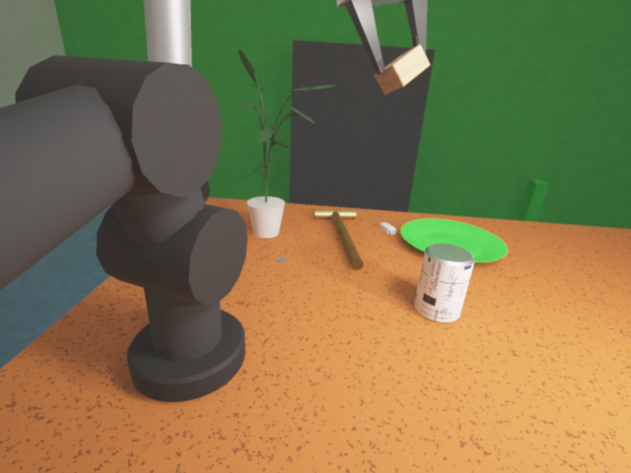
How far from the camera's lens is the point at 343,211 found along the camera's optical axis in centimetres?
92.6

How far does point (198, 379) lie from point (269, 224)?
1.439 feet

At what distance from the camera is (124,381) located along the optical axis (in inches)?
16.83

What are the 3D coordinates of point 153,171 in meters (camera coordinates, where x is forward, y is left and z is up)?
(0.266, 0.121, 0.049)

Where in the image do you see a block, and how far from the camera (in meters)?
(402, 70), 0.364 meters

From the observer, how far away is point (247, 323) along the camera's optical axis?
53.4cm

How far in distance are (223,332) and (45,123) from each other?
1.053 ft

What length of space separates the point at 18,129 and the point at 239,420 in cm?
33.2

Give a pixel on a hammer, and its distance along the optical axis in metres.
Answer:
(342, 233), 0.799 metres

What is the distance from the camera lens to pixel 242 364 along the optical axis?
460 mm

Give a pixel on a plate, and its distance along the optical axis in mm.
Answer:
(455, 235), 870 mm

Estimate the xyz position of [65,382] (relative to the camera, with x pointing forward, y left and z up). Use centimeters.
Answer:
(42.3, 29.4, -17.1)

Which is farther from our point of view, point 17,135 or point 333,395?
point 333,395

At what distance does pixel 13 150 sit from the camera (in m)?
0.183

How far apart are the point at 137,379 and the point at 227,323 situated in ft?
0.394

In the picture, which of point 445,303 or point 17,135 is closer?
point 17,135

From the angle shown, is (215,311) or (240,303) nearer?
(215,311)

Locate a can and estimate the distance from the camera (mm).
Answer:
[443,282], 524 mm

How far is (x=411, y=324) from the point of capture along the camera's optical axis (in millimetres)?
551

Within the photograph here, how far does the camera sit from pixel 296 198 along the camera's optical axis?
2541mm

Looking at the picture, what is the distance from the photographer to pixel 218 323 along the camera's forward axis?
43.2 centimetres
